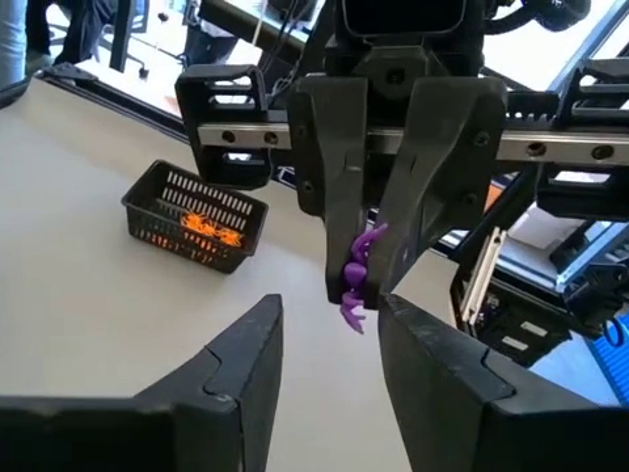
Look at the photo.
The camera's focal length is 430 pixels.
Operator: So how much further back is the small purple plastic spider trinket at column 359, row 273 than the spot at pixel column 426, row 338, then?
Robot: around 0.038 meters
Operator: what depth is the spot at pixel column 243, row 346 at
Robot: around 0.074 meters
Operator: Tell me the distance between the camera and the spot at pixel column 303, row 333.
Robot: around 0.473 meters
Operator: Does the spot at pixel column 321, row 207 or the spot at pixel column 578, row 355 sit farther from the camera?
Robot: the spot at pixel column 578, row 355
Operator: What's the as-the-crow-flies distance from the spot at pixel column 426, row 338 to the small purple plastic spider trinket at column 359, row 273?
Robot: around 0.039 meters
